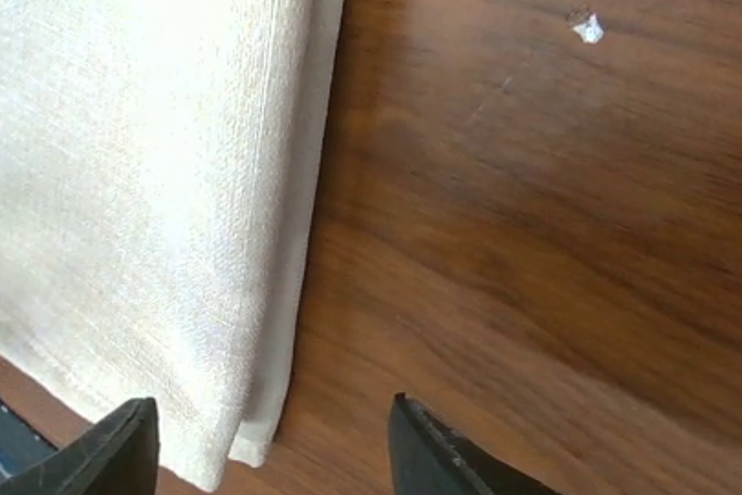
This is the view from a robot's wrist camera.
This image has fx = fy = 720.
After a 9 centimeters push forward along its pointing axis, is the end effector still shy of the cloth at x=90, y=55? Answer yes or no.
Yes
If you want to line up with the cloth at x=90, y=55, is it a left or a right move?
Left
